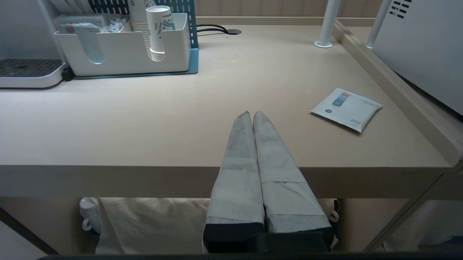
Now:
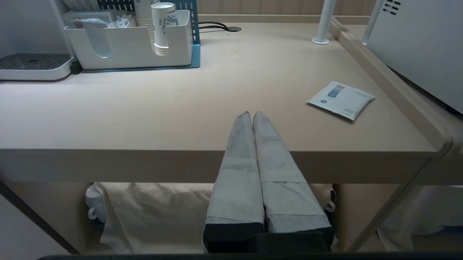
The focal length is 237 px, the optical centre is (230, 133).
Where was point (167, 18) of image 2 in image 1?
[163, 22]
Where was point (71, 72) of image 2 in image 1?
[62, 79]
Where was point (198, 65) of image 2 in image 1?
[196, 71]
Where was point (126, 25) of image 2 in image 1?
[120, 30]
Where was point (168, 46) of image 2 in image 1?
[164, 51]
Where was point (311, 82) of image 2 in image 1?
[314, 89]
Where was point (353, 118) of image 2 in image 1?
[361, 130]
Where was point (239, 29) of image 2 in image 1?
[239, 31]
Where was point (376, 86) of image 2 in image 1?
[382, 93]
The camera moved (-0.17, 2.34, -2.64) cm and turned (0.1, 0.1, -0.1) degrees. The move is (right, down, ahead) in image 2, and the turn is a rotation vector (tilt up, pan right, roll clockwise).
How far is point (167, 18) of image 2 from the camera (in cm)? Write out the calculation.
In image 1: (163, 22)
Lens distortion: small
With the camera's turn undone = (163, 22) rotated by (-0.1, -0.1, 0.1) degrees = (163, 22)
Disparity in x = 163 - 167 = -4 px, too small to triangulate
Depth by eye ≈ 53.6 cm
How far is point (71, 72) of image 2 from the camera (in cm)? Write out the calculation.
In image 1: (62, 79)
Lens distortion: small
With the camera's turn undone = (62, 79) rotated by (-0.1, -0.1, 0.1) degrees = (62, 79)
Disparity in x = 62 - 71 = -9 px, too small to triangulate
Depth by eye ≈ 58.3 cm
